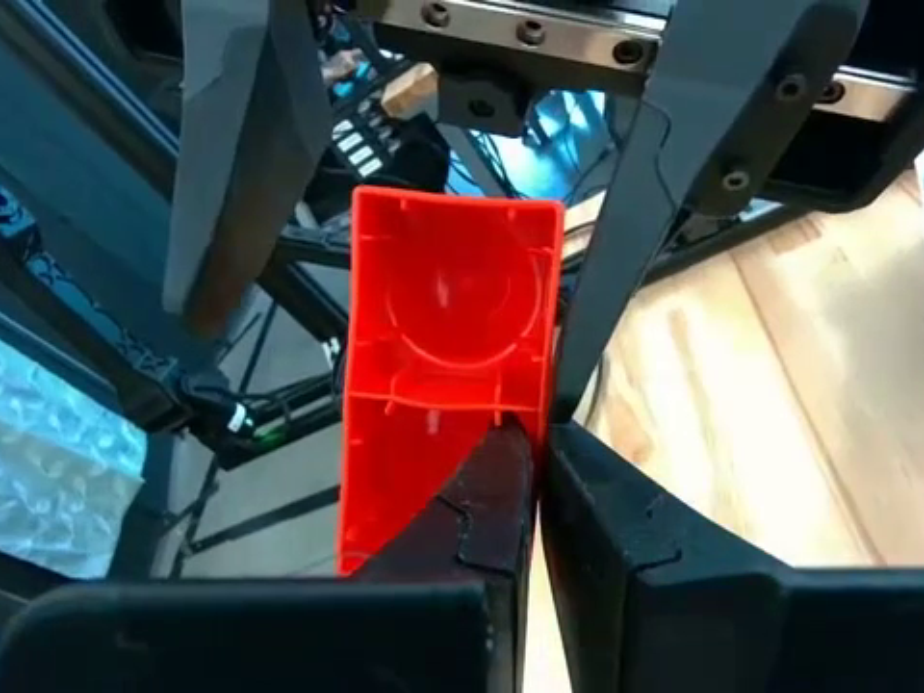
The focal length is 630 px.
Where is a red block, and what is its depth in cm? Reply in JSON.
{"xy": [455, 270], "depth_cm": 9.8}
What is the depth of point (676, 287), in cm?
57.4
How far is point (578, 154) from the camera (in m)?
2.416
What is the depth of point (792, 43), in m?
0.102
